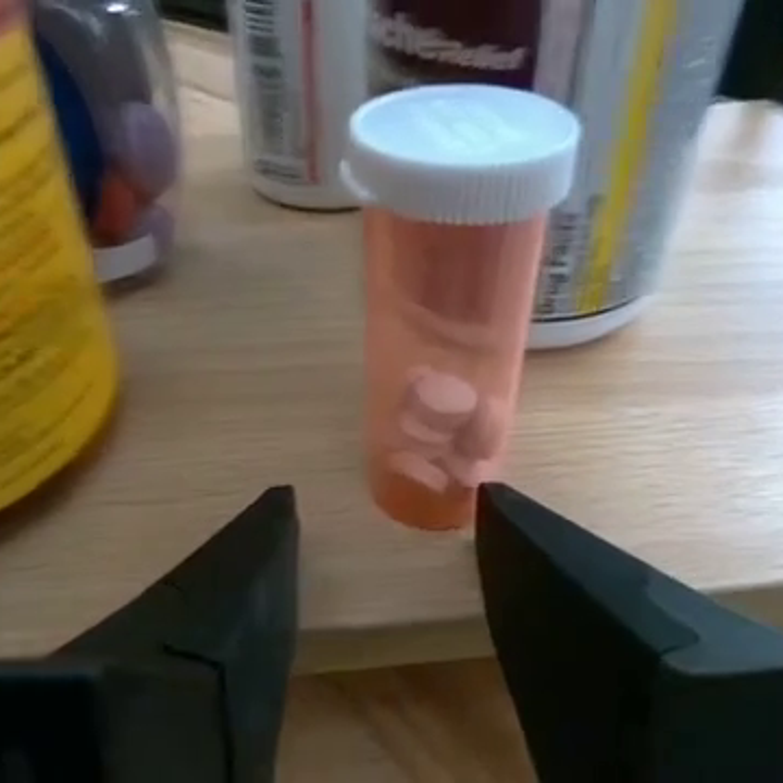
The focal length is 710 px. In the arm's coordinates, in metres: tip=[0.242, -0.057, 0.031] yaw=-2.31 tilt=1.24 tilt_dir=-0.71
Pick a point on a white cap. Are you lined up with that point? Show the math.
White cap: pixel (462, 148)
Spot straight below the gripper: (396, 510)
Gap right in the image ≈ 0.009 m
Gap up in the image ≈ 0.007 m
Image right, in the arm's axes = (cos(yaw), sin(yaw)) = (cos(-2.31), sin(-2.31)) = (-0.674, -0.739)
Image up, in the arm's axes = (-sin(yaw), cos(yaw)) = (0.739, -0.674)
Move = gap right × image right + gap up × image up = 0.009 × (-0.674, -0.739) + 0.007 × (0.739, -0.674) = (-0.001, -0.011) m
New position = tip + move = (0.242, -0.057) + (-0.001, -0.011) = (0.241, -0.068) m
Distance to move = √((-0.001)² + (-0.011)²) = 0.011 m
Lined up (within 0.02 m)? 0.011 < 0.02, so yes
